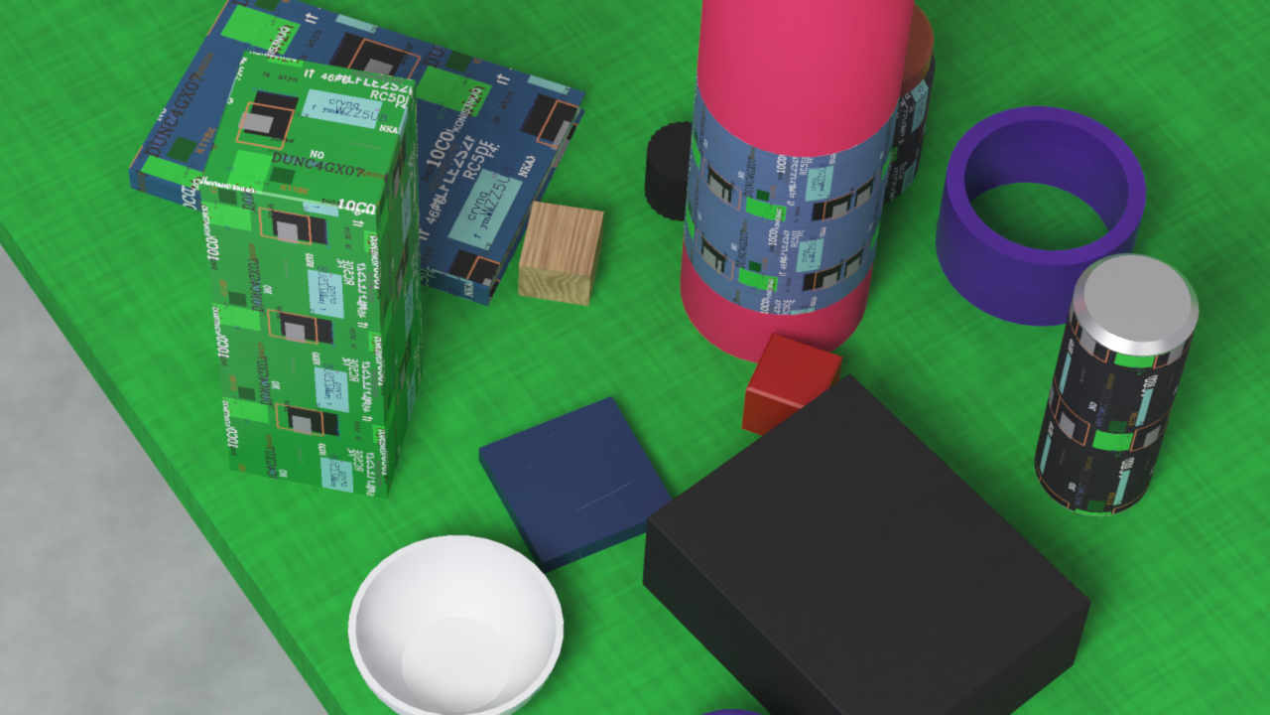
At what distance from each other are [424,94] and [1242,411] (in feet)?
1.356

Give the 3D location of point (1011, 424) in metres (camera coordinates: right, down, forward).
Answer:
(0.171, 0.030, 1.589)

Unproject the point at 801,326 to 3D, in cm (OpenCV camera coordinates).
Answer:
(7.5, -1.4, 158.0)

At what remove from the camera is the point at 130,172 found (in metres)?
1.637

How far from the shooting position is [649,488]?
1551 mm

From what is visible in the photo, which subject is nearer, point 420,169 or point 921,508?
point 921,508

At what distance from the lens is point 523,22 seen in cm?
171.4

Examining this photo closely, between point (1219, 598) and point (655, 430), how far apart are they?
262 millimetres

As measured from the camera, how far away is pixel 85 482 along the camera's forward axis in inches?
94.76

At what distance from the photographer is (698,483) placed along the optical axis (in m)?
1.499

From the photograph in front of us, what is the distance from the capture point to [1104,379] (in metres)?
1.474

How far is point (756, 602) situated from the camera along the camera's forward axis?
1.466 meters

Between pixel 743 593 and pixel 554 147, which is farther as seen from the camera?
pixel 554 147

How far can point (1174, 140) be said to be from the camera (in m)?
1.687

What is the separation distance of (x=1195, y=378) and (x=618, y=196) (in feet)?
0.929

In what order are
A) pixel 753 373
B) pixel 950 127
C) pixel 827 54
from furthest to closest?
pixel 950 127 → pixel 753 373 → pixel 827 54

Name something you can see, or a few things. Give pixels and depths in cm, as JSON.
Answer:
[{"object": "can", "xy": [1114, 383], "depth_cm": 147.4}, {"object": "bowl", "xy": [455, 628], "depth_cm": 151.3}]

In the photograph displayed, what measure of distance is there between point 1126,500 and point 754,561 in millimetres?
185
